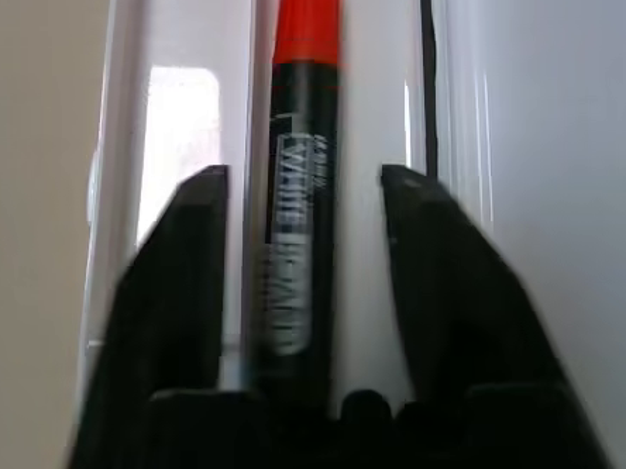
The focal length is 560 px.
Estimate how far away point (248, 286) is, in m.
0.141
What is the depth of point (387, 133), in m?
0.147
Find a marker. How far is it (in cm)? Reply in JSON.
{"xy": [292, 368], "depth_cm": 12.0}
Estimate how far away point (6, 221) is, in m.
0.148
